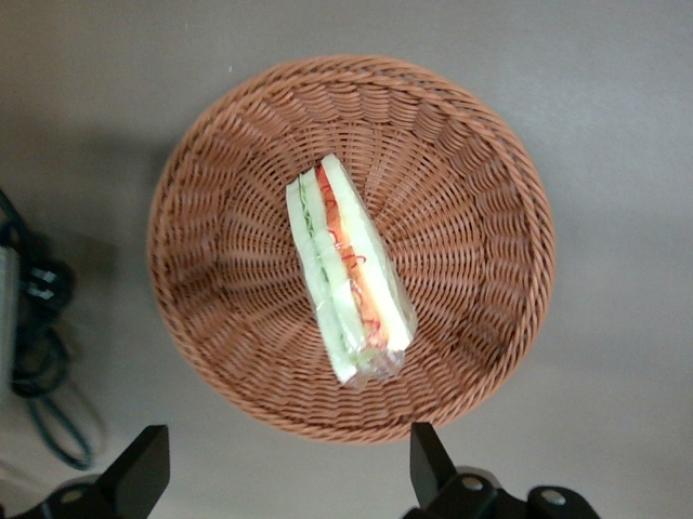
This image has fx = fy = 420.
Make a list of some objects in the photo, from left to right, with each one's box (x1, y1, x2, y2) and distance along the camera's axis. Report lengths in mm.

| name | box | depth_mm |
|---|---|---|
| brown wicker basket | [148, 56, 554, 442] | 329 |
| wrapped sandwich | [286, 155, 417, 388] | 246 |

